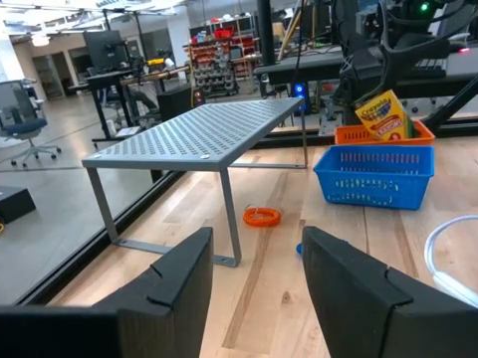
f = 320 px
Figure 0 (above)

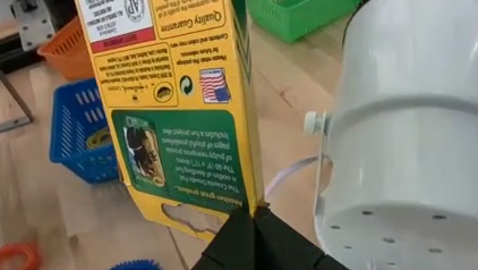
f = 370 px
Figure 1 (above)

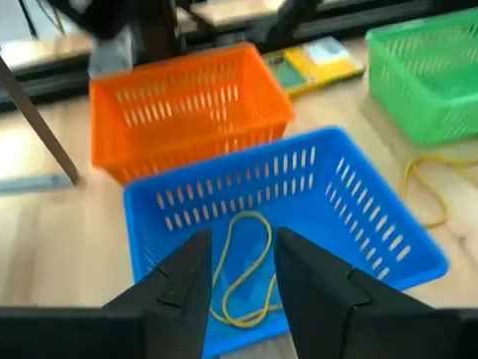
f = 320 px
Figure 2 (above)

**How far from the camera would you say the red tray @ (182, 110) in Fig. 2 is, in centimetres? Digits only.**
32.2

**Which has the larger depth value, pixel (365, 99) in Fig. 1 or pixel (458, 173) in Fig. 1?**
pixel (365, 99) in Fig. 1

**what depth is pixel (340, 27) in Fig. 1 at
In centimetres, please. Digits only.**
50.8

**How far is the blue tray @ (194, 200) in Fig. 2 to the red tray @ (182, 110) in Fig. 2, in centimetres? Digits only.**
13.0

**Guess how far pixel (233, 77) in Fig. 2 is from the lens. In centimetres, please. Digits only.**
31.7

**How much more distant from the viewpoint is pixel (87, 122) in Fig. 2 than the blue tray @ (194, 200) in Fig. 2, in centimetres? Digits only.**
10.9

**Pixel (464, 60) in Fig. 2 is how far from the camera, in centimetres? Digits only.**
34.8

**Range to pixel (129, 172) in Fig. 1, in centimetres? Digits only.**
14.4

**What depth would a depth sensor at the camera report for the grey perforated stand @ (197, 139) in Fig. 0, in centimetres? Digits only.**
42.5

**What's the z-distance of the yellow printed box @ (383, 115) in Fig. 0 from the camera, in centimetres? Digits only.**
55.9

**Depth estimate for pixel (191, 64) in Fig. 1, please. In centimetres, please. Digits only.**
10.8

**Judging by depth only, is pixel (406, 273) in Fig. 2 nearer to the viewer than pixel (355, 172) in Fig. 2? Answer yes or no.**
yes

